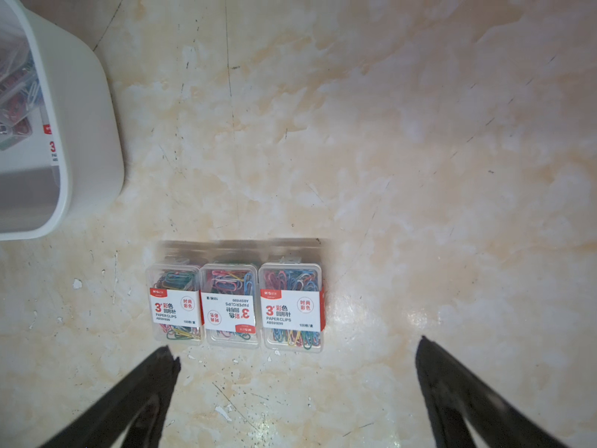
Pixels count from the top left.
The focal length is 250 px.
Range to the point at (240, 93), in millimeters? 203
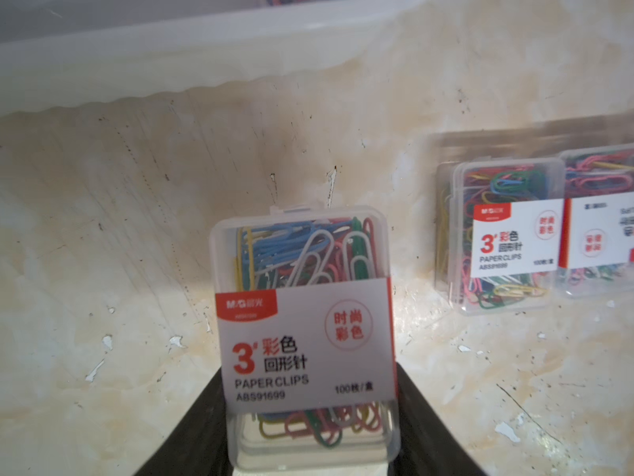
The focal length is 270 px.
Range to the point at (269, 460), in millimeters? 75
